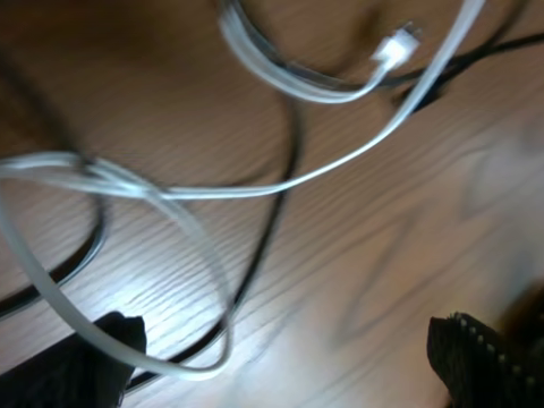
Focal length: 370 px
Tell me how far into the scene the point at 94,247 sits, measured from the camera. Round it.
0.17 m.

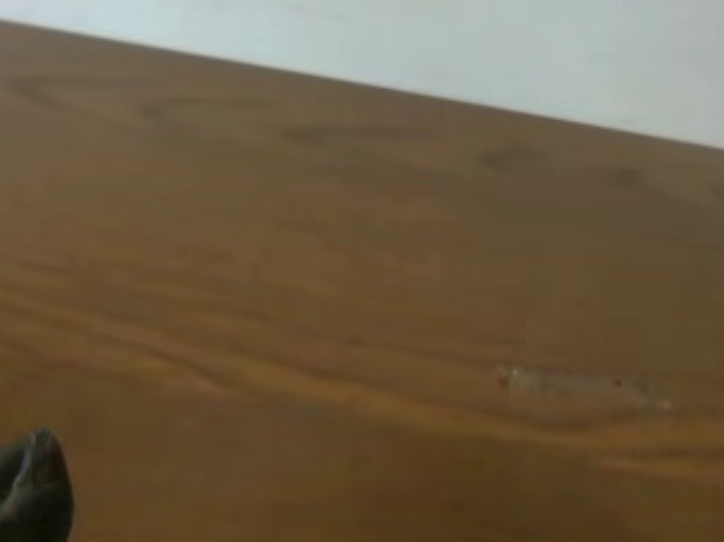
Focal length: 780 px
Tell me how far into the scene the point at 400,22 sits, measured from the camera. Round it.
0.58 m.

